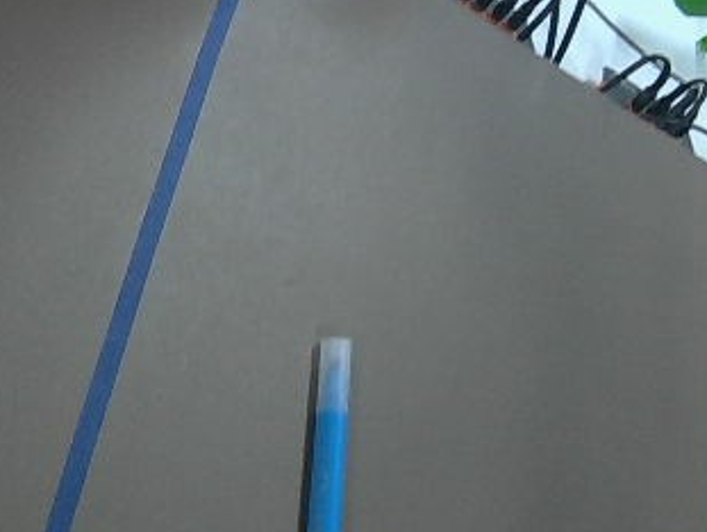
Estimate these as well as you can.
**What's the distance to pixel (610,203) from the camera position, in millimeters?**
I'd estimate 662 millimeters.

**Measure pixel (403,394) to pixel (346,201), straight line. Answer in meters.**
roughly 0.103 meters

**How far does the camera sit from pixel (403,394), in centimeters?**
Somewhere near 53.9 centimeters.

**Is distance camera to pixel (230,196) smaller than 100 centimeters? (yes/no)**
Yes.

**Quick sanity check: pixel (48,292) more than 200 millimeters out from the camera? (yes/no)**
Yes.

